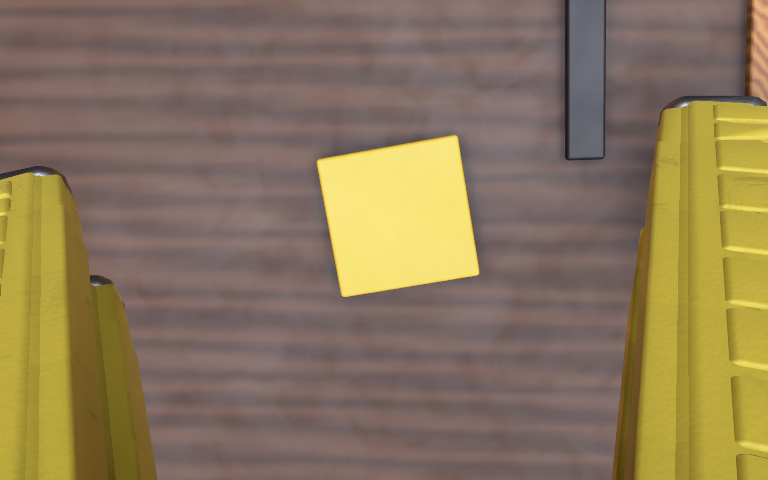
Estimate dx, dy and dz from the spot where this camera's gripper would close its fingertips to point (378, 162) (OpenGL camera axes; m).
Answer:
(0.001, 0.035, -0.193)

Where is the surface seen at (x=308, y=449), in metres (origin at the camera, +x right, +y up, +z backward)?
(-0.043, -0.120, -0.370)

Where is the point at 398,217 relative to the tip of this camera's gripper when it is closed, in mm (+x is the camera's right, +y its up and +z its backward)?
(11, 6, -196)

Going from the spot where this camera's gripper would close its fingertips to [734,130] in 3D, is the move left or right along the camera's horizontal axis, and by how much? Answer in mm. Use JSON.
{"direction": "right", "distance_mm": 66}

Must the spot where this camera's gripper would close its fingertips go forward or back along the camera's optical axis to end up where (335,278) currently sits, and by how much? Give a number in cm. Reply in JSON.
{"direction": "forward", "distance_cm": 21.0}

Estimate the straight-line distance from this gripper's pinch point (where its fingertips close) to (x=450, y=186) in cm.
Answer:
19.8

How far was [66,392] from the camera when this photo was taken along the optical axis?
8.3cm

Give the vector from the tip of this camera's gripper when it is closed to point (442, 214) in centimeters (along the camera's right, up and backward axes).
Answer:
(3.5, 0.8, -19.5)

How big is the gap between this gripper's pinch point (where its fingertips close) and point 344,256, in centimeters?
20.1

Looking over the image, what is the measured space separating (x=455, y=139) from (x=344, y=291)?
100 mm

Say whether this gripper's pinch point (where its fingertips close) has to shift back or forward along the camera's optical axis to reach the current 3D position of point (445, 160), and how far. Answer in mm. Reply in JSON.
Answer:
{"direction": "forward", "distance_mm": 191}

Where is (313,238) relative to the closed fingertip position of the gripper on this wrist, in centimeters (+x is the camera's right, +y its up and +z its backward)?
(-3.5, -0.5, -20.8)

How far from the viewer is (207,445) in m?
0.372

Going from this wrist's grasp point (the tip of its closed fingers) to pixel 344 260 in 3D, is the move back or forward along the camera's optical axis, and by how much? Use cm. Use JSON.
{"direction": "forward", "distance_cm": 20.0}

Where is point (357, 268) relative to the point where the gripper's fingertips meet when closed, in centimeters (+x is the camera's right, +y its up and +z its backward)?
(-1.1, -2.1, -20.1)

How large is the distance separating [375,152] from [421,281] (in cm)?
7.3

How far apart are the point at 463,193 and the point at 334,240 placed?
2.88 inches

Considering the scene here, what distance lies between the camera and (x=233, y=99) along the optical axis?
13.68 inches

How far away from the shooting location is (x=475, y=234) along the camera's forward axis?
0.350 m

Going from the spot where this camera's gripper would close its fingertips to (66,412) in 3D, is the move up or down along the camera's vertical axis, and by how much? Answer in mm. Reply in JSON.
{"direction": "down", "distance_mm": 27}
